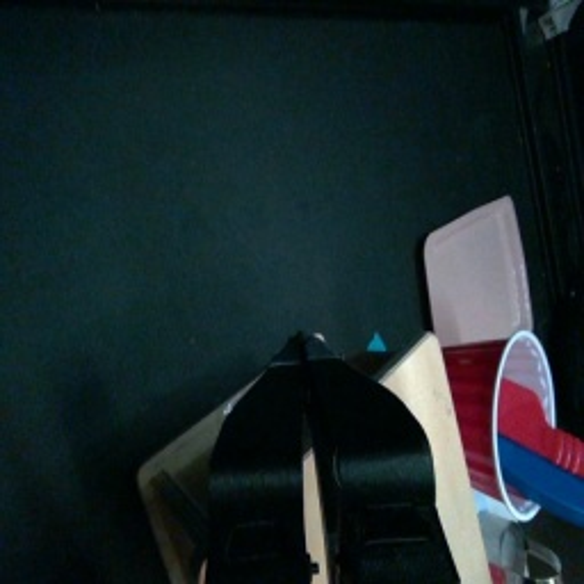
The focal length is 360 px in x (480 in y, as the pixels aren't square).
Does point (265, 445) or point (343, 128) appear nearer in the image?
point (265, 445)

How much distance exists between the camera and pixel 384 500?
7.1cm

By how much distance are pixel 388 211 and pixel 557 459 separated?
0.219 metres

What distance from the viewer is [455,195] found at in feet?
1.442

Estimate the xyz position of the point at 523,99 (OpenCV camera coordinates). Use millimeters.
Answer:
(360, -226, 547)

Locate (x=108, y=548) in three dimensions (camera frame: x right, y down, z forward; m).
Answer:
(-0.103, 0.107, 0.198)

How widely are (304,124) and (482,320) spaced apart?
303 mm

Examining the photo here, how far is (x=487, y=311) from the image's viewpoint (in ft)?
1.501

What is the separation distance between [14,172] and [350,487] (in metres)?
0.210

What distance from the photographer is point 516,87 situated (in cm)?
54.8

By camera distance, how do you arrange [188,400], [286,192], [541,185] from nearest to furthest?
[188,400]
[286,192]
[541,185]

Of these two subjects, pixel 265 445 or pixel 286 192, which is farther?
pixel 286 192

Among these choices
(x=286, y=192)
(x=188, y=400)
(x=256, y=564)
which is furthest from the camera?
(x=286, y=192)

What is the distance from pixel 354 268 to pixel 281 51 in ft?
0.502

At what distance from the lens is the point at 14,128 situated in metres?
0.188

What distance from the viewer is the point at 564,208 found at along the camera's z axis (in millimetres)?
582

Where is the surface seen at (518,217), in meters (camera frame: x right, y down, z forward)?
(0.347, -0.087, 0.539)

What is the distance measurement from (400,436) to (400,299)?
30.1 centimetres

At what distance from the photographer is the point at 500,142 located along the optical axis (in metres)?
0.524

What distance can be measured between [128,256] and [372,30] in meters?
0.305

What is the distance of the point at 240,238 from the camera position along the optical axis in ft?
0.858

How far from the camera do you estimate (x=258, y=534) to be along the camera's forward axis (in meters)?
0.069

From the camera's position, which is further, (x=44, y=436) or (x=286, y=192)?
(x=286, y=192)
